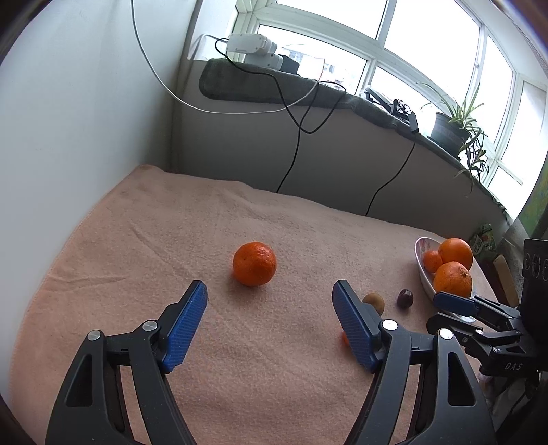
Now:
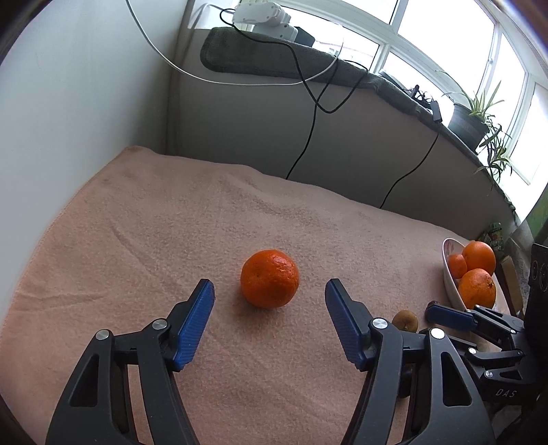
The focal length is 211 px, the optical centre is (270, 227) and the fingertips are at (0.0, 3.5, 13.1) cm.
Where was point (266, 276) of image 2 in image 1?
[250, 258]
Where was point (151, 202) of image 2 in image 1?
[163, 210]
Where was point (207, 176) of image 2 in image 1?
[208, 190]
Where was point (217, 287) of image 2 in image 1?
[215, 272]
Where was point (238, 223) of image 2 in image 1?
[232, 226]
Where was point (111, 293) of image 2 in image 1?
[132, 275]
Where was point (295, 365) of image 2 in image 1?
[274, 331]
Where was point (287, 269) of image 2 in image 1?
[266, 254]
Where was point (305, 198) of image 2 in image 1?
[287, 207]
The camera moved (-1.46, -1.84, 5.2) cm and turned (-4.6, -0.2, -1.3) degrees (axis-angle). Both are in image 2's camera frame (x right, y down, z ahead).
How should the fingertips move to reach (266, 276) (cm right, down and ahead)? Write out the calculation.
Match in image 1: (250, 258)
Lens distortion: small
Without the rotation = (250, 258) rotated by (4.6, 0.2, 1.3) degrees = (250, 240)
Parallax in y = 240 - 276 = -36 px
Pixels from centre = 240 - 227 = 13 px
Depth = (focal length × move down - pixels from centre × move ahead) / parallax = (211 × (-1.84) - 13 × 5.2) / (-36) = (-388.24 - 67.6) / (-36) = -455.84 / (-36) = 12.7 cm
Right of the camera = (x - centre x) × depth / focal length = (266 - 270) × 12.7 / 211 = -0.2 cm
Down from the camera = (y - centre y) × depth / focal length = (276 - 227) × 12.7 / 211 = 2.9 cm
Offset = (right, down, depth) - fingertips = (-0.2, 2.9, 12.7) - (0.0, 3.5, 13.1) = (-0.2, -0.6, -0.4) cm
Between the fingers? yes
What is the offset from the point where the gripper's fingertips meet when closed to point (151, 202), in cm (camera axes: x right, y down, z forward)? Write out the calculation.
Match in image 1: (163, 210)
Lens distortion: too large to triangulate
Depth ≈ 18.2 cm
Right of the camera ≈ -11.6 cm
Down from the camera ≈ -2.4 cm
Offset = (right, down, depth) - fingertips = (-11.6, -2.4, 18.2) - (0.0, 3.5, 13.1) = (-11.6, -5.9, 5.1) cm
Between the fingers? no
